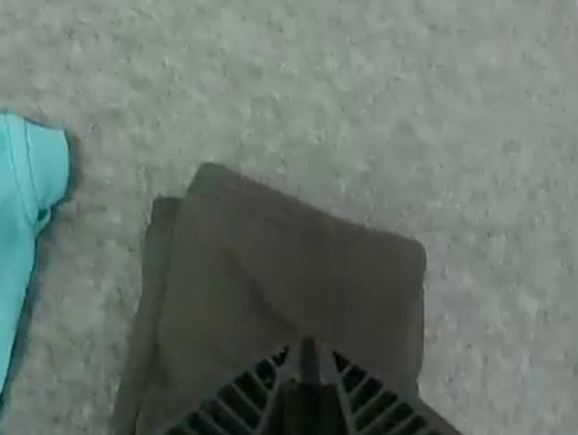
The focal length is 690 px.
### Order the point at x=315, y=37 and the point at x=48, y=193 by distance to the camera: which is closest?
The point at x=48, y=193

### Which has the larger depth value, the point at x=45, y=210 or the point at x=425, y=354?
The point at x=425, y=354

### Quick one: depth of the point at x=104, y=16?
16.8 inches

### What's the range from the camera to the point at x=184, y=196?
15.8 inches

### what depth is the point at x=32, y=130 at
14.5 inches

